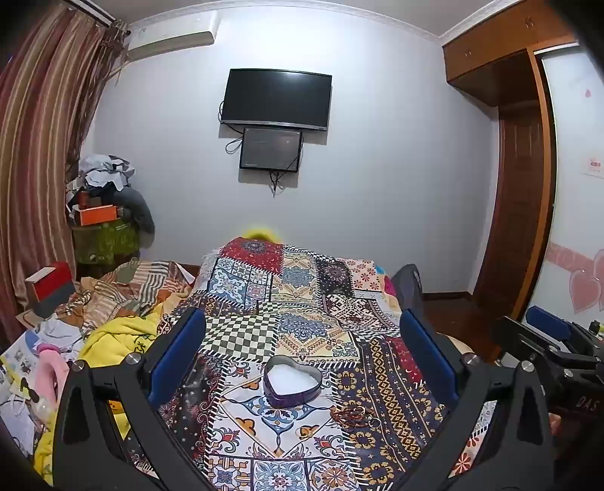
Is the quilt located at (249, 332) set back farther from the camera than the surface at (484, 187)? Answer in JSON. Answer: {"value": false}
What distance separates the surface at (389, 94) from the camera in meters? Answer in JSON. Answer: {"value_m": 1.41}
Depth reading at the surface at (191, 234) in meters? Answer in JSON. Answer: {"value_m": 1.59}
